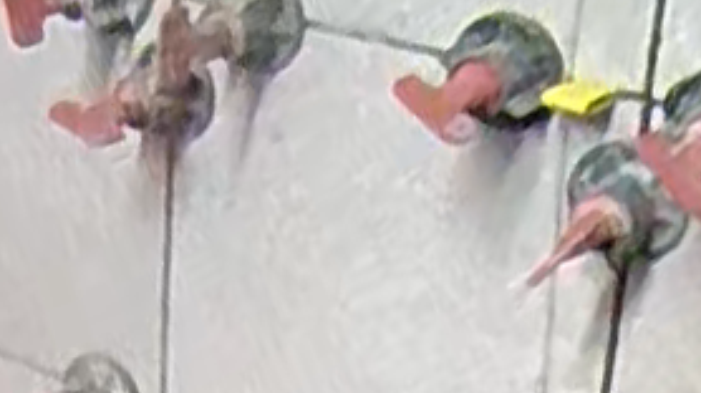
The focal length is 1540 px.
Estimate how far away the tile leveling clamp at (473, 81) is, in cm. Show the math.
Edges: (425, 128), (549, 30)
Real span ≈ 4.0 cm
Span in the image = √((549 - 425)² + (128 - 30)²) = 158 px
Distance = focal length × real span / span in the image = 1540 × 4.0 / 158 = 39.0 cm
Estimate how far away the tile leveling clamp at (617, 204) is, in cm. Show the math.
Edges: (634, 140), (527, 286)
Real span ≈ 4.5 cm
Span in the image = √((634 - 527)² + (286 - 140)²) = 181 px
Distance = focal length × real span / span in the image = 1540 × 4.5 / 181 = 38.3 cm
